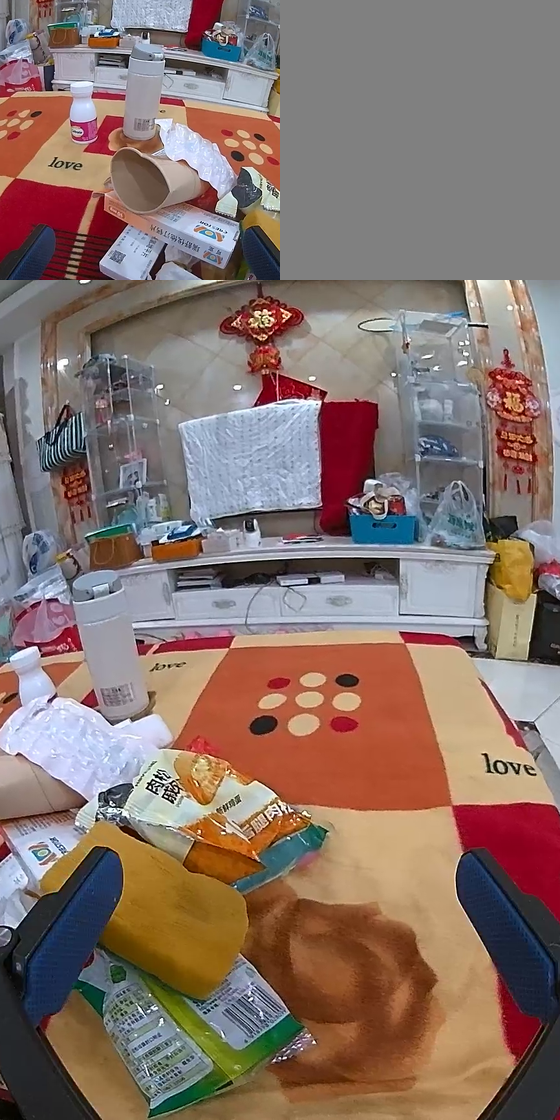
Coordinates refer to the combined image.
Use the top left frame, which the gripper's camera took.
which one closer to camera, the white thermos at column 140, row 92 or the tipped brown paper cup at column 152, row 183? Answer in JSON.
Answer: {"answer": "tipped brown paper cup"}
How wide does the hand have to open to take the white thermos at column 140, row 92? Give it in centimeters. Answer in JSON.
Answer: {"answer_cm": 6.2}
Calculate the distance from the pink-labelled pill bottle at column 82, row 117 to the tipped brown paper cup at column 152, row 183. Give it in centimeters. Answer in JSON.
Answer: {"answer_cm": 21.1}
